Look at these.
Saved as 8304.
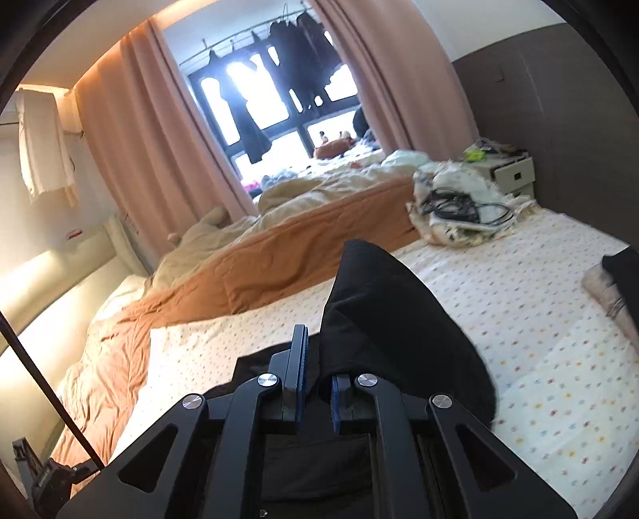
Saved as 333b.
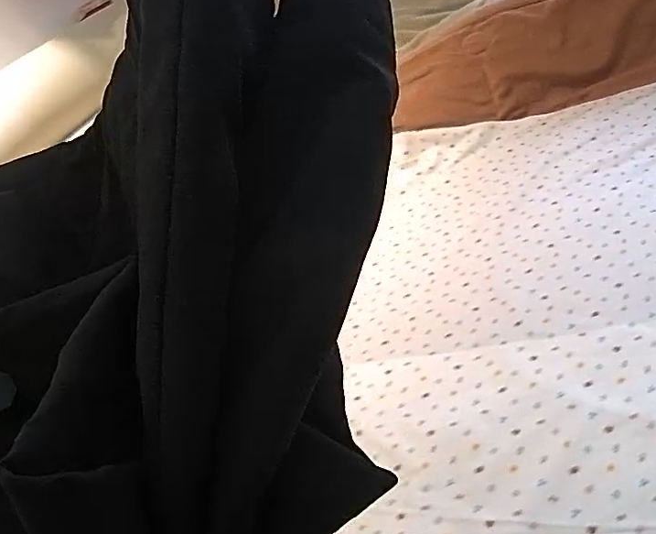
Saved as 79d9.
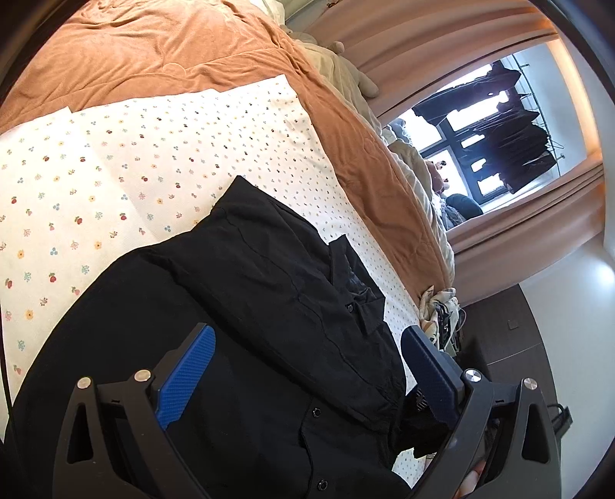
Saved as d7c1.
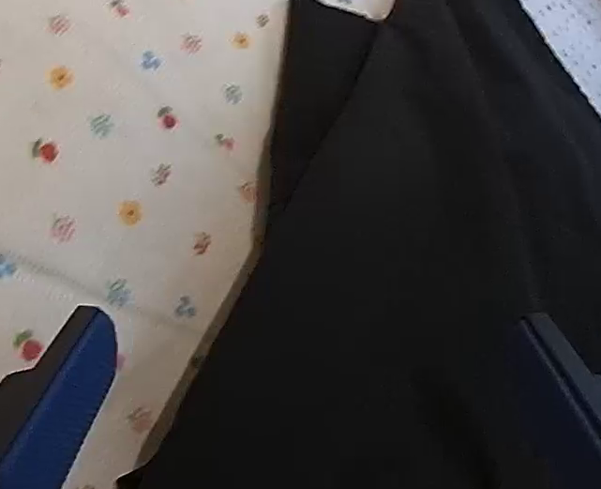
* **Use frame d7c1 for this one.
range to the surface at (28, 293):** 134 mm
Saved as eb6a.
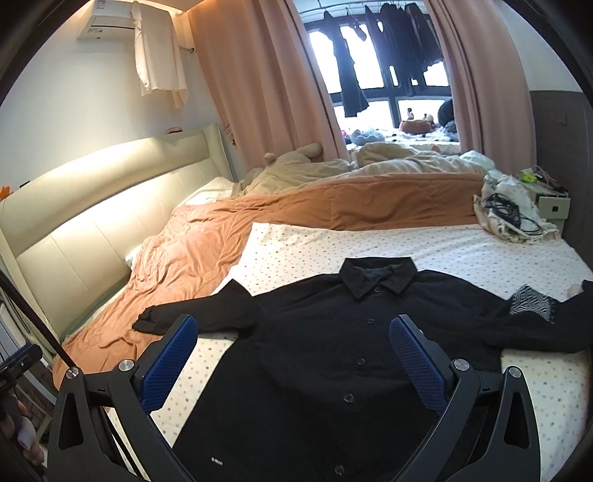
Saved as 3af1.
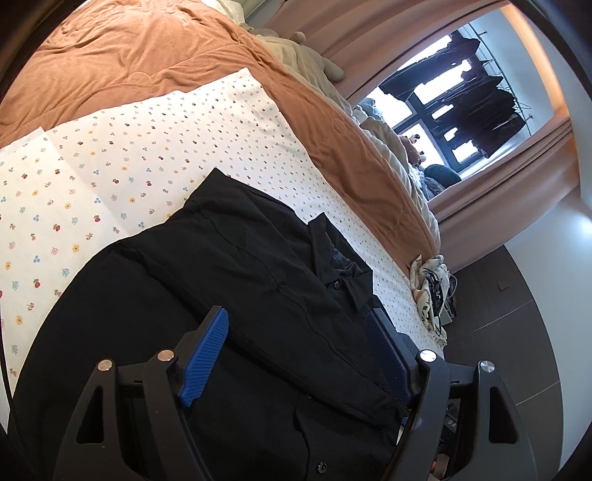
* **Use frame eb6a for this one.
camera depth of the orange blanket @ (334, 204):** 846 mm
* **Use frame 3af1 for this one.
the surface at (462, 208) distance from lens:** 1252 mm
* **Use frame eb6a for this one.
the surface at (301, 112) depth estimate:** 1400 mm
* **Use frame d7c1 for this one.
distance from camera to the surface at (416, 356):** 200 mm
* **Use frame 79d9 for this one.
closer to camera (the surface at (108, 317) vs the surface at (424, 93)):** the surface at (108, 317)
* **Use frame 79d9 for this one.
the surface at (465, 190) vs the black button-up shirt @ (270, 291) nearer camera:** the black button-up shirt @ (270, 291)
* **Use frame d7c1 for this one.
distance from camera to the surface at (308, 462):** 163 mm
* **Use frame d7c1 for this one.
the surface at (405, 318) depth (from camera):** 202 mm
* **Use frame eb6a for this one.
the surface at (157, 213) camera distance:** 1028 mm
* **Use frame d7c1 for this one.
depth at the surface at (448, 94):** 252 mm
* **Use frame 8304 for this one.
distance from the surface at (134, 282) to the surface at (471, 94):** 2502 mm
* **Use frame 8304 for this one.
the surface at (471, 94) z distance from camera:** 1167 mm
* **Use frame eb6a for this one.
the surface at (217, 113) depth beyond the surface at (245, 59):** 372 mm
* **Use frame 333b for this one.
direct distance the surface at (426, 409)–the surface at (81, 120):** 1184 mm
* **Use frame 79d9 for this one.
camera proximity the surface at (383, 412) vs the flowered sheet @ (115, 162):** the flowered sheet @ (115, 162)
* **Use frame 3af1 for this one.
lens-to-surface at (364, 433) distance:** 235 mm
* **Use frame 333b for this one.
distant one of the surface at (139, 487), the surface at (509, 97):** the surface at (509, 97)
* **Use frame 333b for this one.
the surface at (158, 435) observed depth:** 76 mm
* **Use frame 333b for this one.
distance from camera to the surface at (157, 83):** 80 mm
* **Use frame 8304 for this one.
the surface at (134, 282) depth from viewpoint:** 1179 mm
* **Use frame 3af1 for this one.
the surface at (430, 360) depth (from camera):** 65 mm
